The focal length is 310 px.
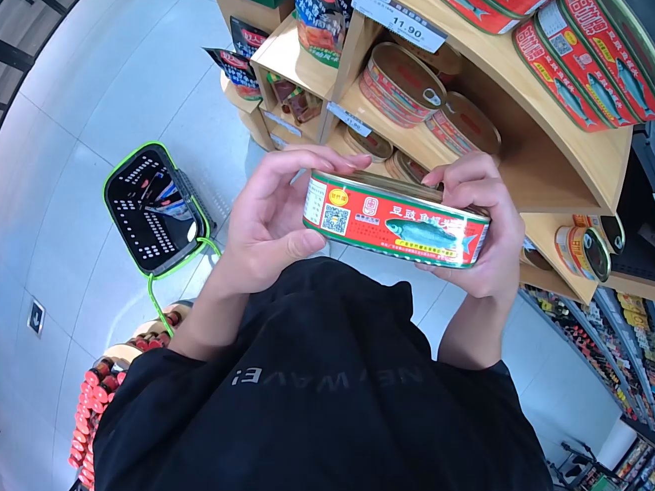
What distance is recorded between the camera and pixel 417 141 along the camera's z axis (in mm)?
570

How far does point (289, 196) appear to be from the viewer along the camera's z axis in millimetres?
250

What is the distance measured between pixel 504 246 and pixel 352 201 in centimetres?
12.1

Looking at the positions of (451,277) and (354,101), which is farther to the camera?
(354,101)

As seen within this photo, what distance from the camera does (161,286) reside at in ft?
5.33

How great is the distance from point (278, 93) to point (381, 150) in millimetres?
326

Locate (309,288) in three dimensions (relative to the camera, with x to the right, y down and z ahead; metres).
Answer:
(-0.031, 0.073, 0.521)

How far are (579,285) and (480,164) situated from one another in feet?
1.90

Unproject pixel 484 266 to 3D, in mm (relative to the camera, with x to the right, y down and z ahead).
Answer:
(125, 15, 221)

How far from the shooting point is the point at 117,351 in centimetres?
91.0

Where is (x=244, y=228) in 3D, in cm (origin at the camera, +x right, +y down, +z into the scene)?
(-6.1, -1.3, 22.4)

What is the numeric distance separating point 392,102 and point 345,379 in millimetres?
441

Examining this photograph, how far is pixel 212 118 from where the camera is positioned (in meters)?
1.44

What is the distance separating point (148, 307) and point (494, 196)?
1.84 meters

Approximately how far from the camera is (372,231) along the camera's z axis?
7.98 inches

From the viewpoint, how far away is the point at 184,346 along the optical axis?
1.118ft

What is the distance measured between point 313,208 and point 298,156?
0.124 feet

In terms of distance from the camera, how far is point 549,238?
20.37 inches

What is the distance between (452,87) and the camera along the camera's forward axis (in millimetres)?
499
